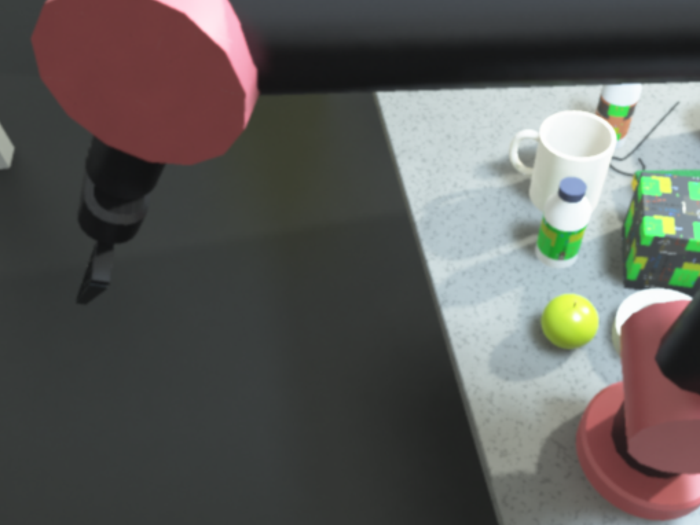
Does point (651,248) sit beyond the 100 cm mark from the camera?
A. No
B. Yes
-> A
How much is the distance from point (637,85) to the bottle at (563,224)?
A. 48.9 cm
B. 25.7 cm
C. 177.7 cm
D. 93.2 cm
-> B
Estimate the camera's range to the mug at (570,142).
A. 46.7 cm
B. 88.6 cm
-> B
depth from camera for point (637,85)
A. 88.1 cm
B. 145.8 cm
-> A
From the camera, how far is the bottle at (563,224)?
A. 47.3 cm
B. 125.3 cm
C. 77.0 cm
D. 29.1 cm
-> C
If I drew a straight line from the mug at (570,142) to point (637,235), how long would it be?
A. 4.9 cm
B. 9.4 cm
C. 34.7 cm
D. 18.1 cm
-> D
